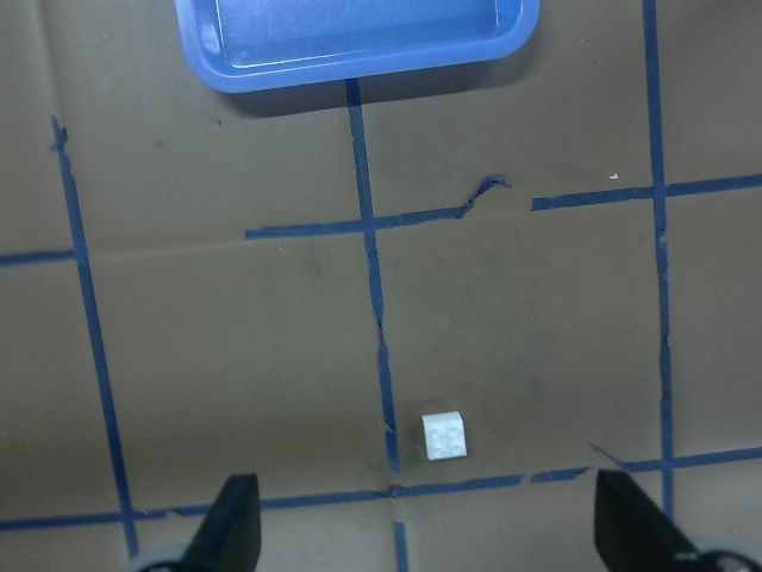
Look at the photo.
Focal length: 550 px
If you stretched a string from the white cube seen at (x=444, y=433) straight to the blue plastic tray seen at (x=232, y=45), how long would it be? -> 352 mm
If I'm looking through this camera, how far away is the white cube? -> 454 mm
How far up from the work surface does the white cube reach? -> 24 mm
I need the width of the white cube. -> 32 mm
